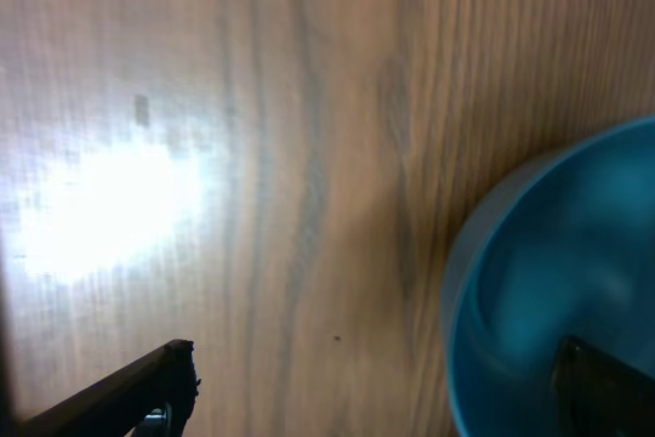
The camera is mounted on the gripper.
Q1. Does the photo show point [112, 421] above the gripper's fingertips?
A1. No.

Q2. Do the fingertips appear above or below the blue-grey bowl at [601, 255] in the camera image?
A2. In the camera image, the fingertips are below the blue-grey bowl at [601, 255].

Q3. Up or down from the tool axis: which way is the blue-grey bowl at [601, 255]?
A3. Move the gripper down.

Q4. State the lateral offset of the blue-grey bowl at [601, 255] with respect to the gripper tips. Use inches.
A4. Something like 5.0 inches to the right.

